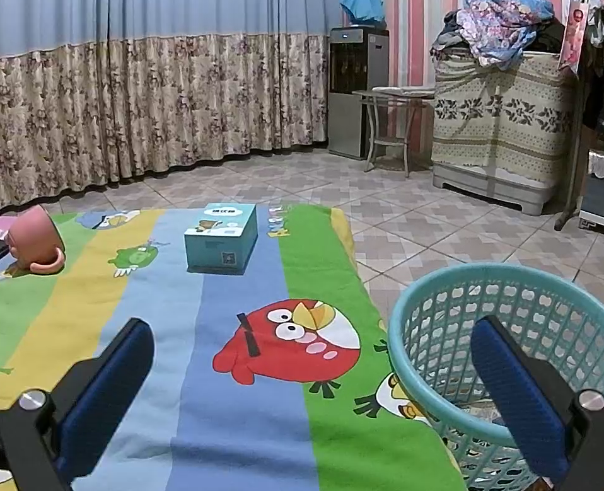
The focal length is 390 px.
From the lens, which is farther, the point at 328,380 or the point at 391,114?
the point at 391,114

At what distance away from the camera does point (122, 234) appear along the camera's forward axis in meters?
0.544

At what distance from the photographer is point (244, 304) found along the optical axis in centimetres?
39.7

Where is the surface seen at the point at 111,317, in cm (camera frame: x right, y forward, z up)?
(-19.8, 36.8, -8.0)

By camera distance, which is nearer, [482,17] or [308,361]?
[308,361]

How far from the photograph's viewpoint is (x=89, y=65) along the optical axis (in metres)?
1.942

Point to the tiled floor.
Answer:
(499, 227)

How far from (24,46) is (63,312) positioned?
224.4cm

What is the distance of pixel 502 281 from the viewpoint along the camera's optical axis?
41.5 centimetres

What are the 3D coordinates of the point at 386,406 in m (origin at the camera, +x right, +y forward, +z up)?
(0.063, 0.271, -0.122)

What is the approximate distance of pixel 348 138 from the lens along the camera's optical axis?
2.958 metres

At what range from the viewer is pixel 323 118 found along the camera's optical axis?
313.2 cm

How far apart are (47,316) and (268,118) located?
2.753 meters

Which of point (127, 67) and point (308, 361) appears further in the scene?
point (127, 67)

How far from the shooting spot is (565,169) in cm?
179.7

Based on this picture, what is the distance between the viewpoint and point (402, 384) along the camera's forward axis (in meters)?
0.290

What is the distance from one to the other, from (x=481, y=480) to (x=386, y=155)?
2719 millimetres

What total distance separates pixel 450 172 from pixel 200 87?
177.3 cm
